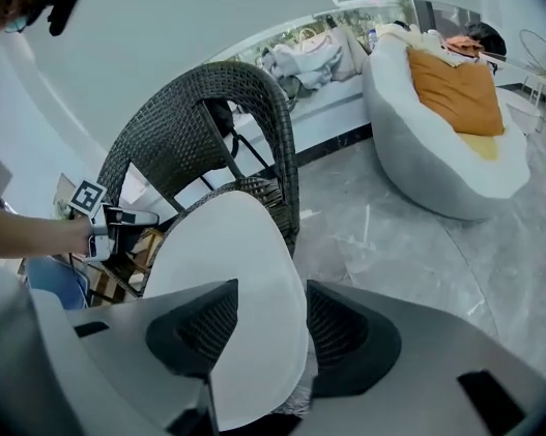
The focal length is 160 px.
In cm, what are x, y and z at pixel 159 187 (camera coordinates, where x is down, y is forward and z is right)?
(-8.6, 40.1, -34.0)

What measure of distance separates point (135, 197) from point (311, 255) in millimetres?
1199

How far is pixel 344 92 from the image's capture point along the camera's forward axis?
58.1 centimetres

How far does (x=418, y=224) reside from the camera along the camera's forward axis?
441 millimetres

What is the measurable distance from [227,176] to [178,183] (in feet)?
1.617

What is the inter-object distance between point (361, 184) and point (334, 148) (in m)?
0.315

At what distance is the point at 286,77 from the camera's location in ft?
1.632

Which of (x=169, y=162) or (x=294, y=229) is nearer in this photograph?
(x=294, y=229)

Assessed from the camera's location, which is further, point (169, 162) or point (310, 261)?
point (310, 261)

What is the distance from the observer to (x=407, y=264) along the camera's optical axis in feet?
1.320

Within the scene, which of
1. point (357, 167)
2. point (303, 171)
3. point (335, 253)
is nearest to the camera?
point (335, 253)

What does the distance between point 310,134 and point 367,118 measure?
34.5 centimetres

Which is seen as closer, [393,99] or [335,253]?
[393,99]

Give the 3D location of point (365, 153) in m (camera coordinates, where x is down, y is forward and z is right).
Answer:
(-0.342, 0.732, 0.498)

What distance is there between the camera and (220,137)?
13.97 inches

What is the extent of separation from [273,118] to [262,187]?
0.546ft

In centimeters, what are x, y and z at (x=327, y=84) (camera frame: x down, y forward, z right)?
(-60.1, 54.7, 25.0)

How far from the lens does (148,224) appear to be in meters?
0.277

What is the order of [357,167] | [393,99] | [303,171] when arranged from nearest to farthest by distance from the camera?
1. [393,99]
2. [357,167]
3. [303,171]

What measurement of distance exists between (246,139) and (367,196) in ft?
2.043

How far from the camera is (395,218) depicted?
498mm

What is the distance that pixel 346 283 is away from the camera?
0.475 m

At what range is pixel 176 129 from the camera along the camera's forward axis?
329 mm
